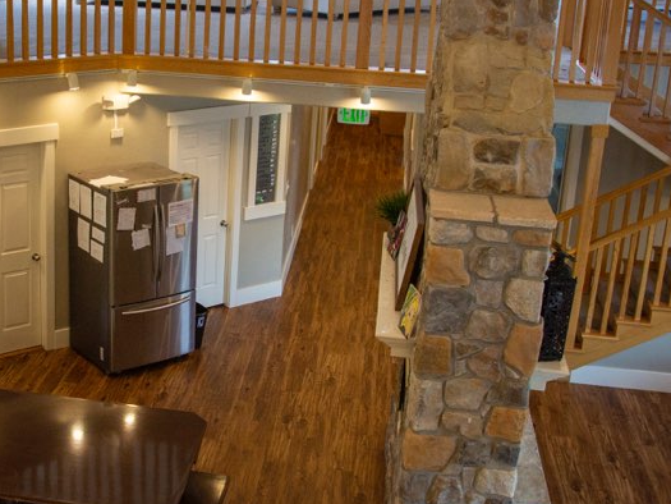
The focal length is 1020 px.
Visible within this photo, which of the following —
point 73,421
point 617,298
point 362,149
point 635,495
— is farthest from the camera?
point 362,149

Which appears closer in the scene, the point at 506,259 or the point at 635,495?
the point at 506,259

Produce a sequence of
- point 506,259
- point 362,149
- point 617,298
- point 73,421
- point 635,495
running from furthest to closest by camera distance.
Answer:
point 362,149, point 617,298, point 635,495, point 73,421, point 506,259

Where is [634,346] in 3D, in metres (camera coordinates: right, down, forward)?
(2.34, 0.73, 8.61)

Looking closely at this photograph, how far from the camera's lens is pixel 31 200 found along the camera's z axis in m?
8.00

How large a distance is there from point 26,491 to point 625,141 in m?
7.30

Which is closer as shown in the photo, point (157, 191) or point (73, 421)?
point (73, 421)

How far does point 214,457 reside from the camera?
7146mm

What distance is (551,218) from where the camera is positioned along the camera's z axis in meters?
4.68

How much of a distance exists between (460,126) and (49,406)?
9.96 feet

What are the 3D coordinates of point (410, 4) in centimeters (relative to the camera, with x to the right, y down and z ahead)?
(75, -250, 1038)

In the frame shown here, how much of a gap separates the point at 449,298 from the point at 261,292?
5269 mm

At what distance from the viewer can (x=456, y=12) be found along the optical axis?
4.68m

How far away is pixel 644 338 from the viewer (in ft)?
28.1

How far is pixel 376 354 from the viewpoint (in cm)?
891

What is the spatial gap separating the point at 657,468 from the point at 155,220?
4.01 metres

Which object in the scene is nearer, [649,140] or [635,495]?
[635,495]

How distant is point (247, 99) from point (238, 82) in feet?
0.52

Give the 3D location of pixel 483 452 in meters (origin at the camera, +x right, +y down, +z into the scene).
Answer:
(0.67, 0.92, 4.97)

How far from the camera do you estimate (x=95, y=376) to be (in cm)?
808

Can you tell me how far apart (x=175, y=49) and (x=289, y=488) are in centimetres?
340

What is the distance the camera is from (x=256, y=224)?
378 inches

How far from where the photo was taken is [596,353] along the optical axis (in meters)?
8.57
